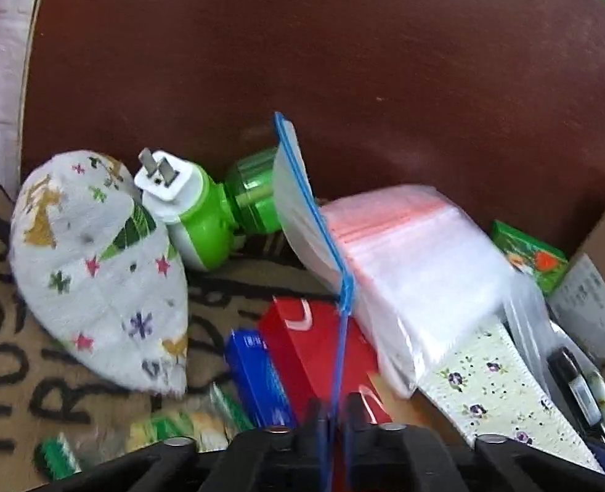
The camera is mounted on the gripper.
(1) Kindly provide the distance between the spot at <448, 355> and the spot at <328, 84>. [cm]
Solution: 16
(2) Need the closer of the spot at <328, 84> and the spot at <408, 283> to the camera.
Solution: spot at <408, 283>
(3) Say the depth of the spot at <273, 110>. [cm]
Solution: 26
(4) Give the depth of the spot at <17, 103> relative to the camera. [cm]
Solution: 24
